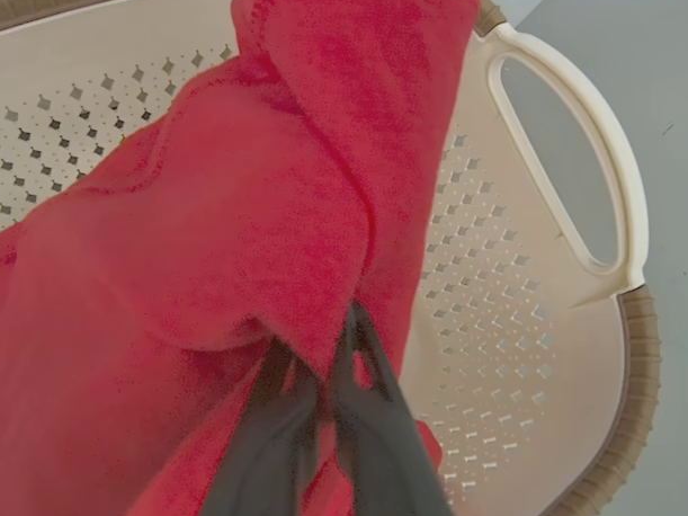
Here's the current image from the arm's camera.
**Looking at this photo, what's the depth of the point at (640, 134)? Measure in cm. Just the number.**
40.1

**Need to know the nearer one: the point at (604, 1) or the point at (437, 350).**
point at (437, 350)

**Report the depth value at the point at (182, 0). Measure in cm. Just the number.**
19.4

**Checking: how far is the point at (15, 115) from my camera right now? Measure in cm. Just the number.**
20.8

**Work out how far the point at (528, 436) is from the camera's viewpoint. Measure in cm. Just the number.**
20.9

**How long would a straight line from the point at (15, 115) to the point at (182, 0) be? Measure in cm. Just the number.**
8.1

